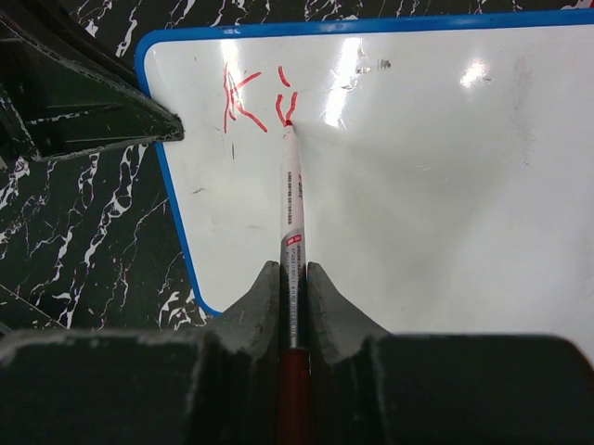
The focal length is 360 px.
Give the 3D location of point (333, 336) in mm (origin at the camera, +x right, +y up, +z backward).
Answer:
(7, -23, -75)

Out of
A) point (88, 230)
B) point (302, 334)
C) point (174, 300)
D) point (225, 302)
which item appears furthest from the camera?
point (88, 230)

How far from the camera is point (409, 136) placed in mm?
196

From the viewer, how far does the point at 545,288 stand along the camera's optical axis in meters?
0.22

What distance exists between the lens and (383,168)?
20.8 centimetres

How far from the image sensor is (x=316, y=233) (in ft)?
0.79

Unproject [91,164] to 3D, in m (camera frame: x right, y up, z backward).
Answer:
(-0.224, 0.066, -0.385)

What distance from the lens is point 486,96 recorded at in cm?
17.8

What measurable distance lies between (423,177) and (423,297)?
0.276ft

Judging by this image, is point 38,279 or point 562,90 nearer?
point 562,90

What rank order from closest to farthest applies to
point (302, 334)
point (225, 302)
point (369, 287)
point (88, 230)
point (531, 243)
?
1. point (302, 334)
2. point (531, 243)
3. point (369, 287)
4. point (225, 302)
5. point (88, 230)

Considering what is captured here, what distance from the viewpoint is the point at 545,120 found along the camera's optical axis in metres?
0.18

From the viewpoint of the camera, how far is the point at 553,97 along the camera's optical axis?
0.564 ft

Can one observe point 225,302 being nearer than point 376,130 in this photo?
No

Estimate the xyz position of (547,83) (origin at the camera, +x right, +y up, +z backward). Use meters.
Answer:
(0.116, 0.067, -0.170)

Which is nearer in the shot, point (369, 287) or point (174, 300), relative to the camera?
point (369, 287)

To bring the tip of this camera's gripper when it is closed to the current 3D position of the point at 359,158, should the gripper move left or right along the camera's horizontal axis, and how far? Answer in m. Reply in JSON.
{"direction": "right", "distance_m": 0.035}

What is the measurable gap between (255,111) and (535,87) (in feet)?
0.47

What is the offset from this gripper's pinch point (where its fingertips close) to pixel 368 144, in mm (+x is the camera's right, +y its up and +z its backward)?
(39, 66, -54)

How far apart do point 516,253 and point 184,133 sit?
0.22m

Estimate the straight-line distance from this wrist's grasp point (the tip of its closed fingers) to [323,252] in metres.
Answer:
0.10

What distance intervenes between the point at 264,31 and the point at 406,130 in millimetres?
90

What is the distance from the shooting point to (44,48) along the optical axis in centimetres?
17.5

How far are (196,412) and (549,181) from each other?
215mm

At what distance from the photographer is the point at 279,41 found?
187 mm

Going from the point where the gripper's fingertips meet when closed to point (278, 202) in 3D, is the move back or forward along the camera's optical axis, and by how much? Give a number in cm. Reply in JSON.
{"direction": "forward", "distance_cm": 8.9}

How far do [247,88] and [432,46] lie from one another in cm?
9.9
